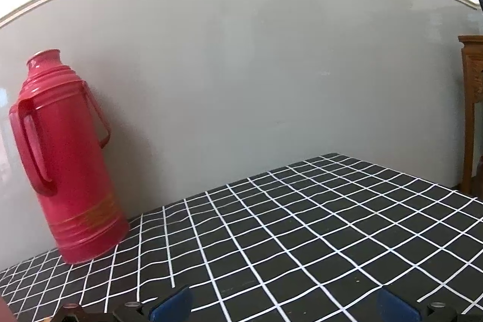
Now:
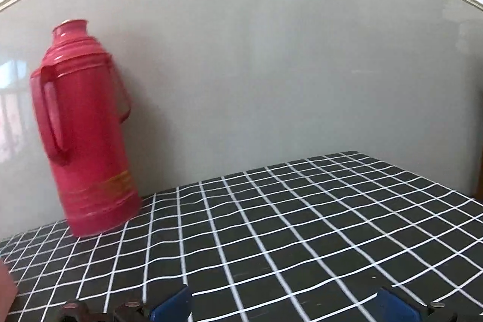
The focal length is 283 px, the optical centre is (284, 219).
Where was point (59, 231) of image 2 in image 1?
[52, 260]
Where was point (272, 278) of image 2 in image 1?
[258, 290]
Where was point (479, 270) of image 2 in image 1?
[463, 263]
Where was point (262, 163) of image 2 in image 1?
[243, 174]
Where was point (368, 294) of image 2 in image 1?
[352, 299]
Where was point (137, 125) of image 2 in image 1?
[118, 148]
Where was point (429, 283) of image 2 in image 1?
[415, 282]
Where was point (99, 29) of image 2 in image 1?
[71, 57]
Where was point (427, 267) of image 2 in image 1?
[411, 265]
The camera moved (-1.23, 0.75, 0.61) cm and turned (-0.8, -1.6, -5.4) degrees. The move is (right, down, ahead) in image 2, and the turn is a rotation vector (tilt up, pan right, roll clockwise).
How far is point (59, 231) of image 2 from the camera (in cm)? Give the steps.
Same point in image 1: (52, 260)
Lens distortion: too large to triangulate
Estimated depth: about 40.1 cm
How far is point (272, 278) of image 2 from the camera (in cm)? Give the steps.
Same point in image 1: (258, 290)
Lens distortion: small
Corrected for the turn = (258, 290) rotated by (0.8, 1.6, 5.4) degrees = (260, 283)
Parallax in x = 260 - 272 = -12 px
Pixels from centre = 260 - 284 = -24 px
Depth = (focal length * move right - pixels from centre * move ahead) / parallax = (283 * (-1.23) - (-24) * 0.61) / (-12) = (-348.09 - (-14.64)) / (-12) = -333.45 / (-12) = 27.8 cm
